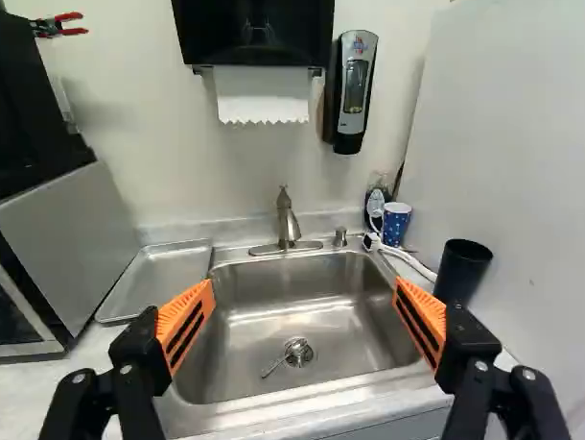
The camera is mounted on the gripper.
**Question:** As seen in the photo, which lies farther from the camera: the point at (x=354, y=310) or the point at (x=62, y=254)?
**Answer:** the point at (x=354, y=310)

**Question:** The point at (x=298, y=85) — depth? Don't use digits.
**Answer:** twenty-one inches

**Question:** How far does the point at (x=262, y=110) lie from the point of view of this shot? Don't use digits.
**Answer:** twenty inches

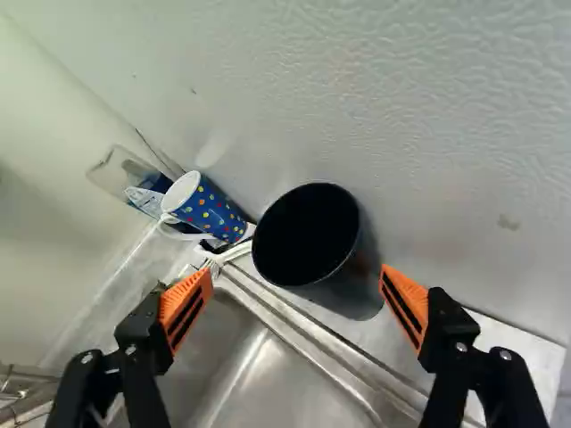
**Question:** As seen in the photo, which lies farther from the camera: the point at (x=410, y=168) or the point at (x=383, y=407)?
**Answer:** the point at (x=383, y=407)

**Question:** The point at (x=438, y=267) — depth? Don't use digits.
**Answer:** seven inches

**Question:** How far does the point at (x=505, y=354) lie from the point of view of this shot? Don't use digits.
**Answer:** four inches

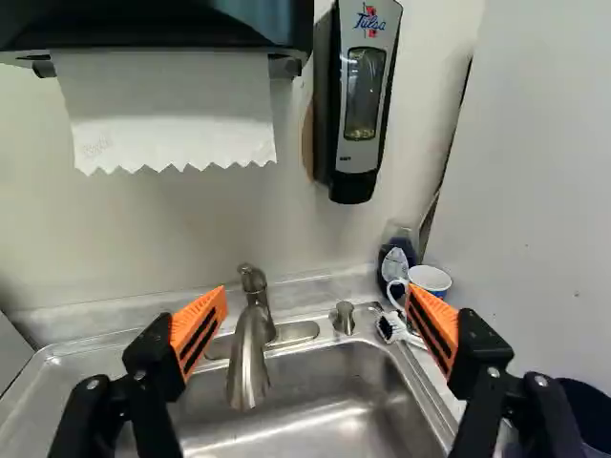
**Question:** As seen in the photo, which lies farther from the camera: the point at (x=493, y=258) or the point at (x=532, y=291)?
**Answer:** the point at (x=493, y=258)

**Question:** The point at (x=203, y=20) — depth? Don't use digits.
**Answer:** seven inches

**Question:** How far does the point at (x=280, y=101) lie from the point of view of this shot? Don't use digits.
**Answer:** sixteen inches

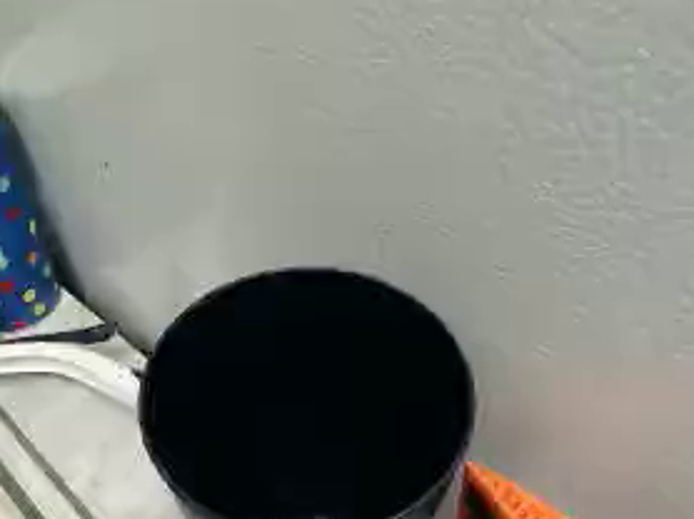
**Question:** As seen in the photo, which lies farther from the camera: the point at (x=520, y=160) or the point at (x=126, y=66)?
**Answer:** the point at (x=126, y=66)

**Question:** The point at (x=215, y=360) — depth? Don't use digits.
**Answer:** seven inches

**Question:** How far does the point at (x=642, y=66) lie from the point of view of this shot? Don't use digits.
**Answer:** five inches

